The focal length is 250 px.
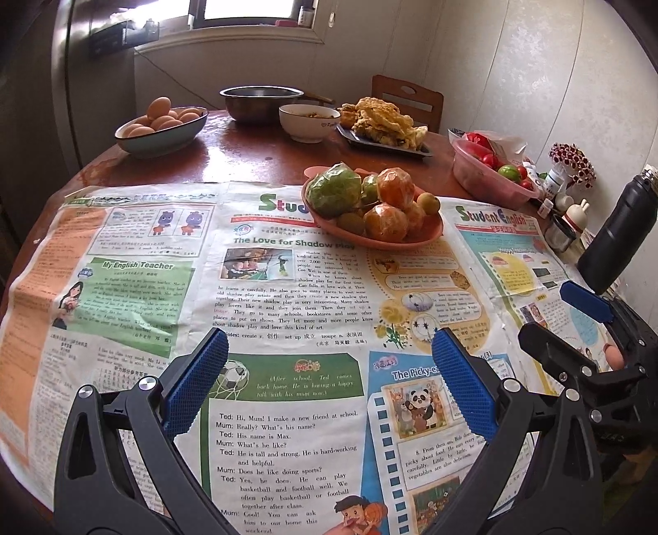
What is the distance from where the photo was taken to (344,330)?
0.591 ft

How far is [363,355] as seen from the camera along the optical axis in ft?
0.552

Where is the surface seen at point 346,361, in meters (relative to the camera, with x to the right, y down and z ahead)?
(0.012, 0.066, 0.163)

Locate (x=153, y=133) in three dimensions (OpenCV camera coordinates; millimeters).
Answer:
(-265, -196, 279)

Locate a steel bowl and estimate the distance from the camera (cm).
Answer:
[258,103], 40.6 cm

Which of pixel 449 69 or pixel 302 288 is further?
pixel 449 69

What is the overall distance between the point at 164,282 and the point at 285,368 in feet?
0.394

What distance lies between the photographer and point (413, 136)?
0.470 meters

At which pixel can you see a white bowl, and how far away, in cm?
(309, 122), 37.3 cm

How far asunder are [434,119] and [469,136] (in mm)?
792

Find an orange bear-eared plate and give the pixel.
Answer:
(427,235)

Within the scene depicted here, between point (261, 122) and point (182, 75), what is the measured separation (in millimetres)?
836

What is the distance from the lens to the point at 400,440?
127 mm

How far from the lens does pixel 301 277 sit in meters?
0.205

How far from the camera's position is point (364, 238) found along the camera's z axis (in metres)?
0.216

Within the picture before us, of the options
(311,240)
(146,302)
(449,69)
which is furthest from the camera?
(449,69)

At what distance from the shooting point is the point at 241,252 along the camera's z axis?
0.698 feet

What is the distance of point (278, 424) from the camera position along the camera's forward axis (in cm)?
12.6

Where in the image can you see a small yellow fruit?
[427,203]

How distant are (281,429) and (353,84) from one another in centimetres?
141.6

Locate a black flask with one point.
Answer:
[620, 234]

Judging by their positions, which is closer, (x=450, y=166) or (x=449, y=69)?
(x=450, y=166)
